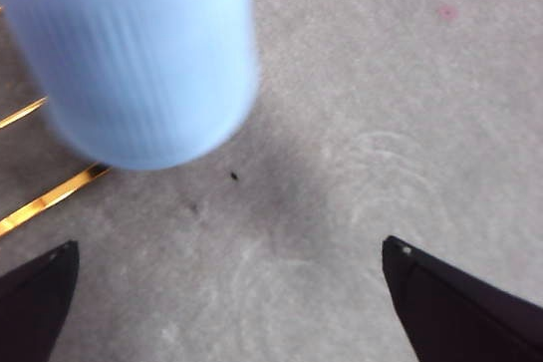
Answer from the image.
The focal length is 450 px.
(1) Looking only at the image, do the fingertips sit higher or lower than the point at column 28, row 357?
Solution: higher
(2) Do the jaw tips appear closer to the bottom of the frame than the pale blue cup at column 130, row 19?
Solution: yes
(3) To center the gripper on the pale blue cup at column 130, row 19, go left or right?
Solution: left
